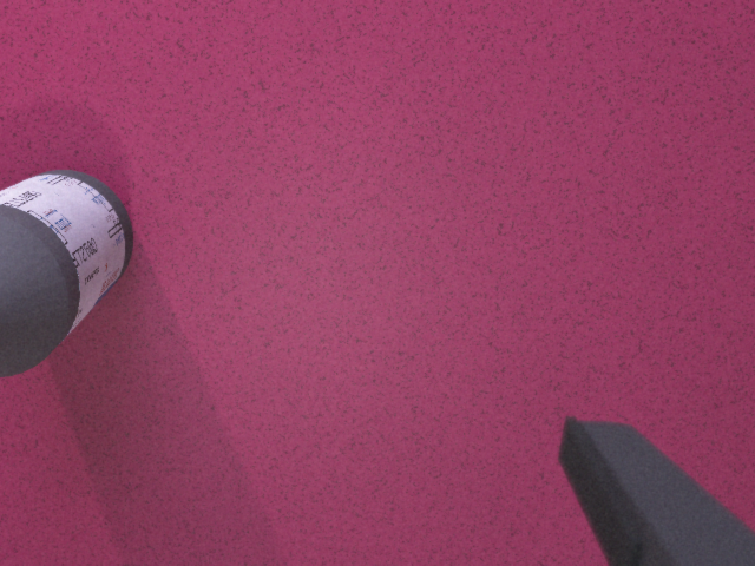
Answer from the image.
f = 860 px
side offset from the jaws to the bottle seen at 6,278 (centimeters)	left by 8.8
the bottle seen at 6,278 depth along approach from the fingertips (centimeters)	15.8
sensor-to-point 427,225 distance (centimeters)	36.2
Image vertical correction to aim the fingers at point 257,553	down
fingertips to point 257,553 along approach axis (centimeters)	24.3
